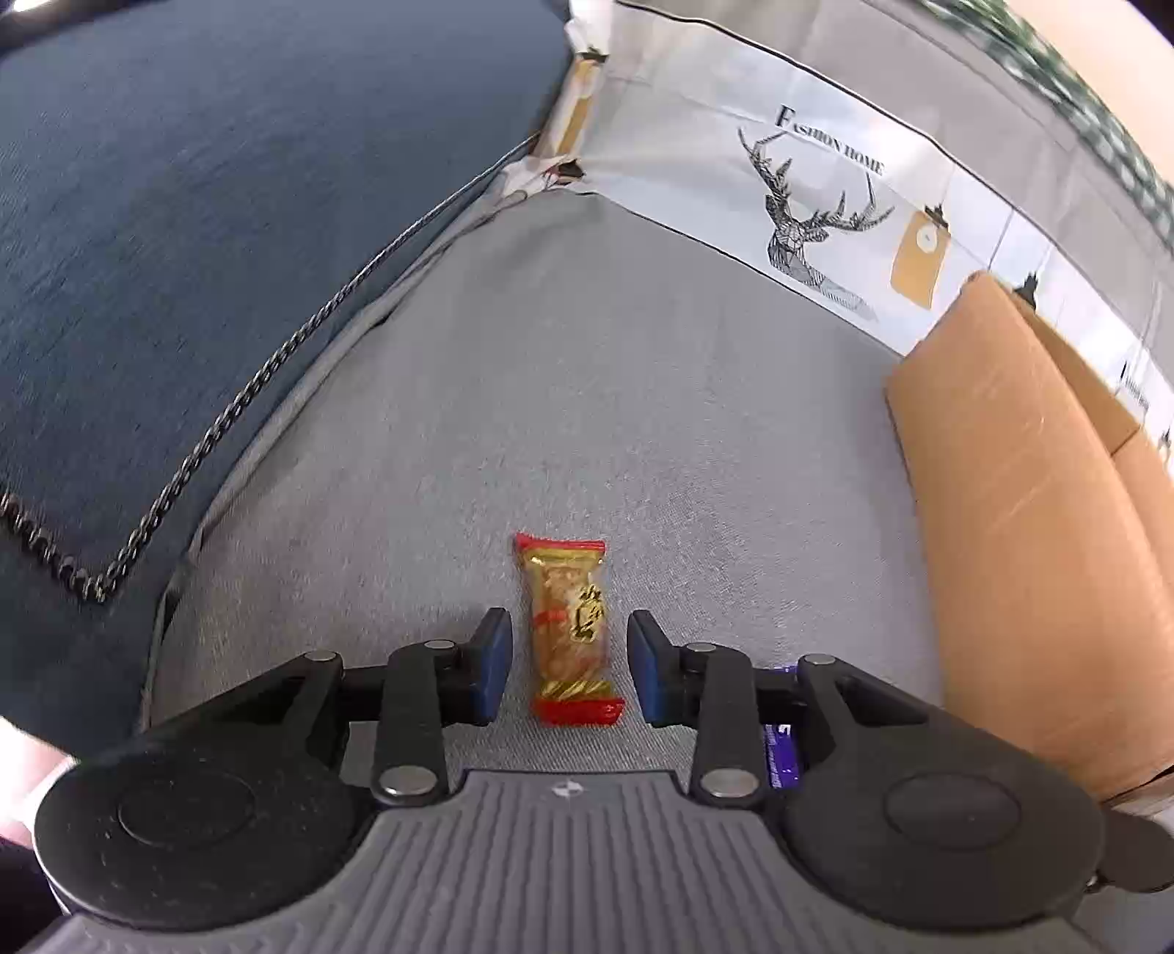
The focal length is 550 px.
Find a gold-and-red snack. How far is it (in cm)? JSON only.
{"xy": [569, 614], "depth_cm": 16.6}
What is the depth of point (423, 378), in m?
0.227
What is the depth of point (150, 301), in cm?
9.4
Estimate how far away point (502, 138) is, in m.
0.323
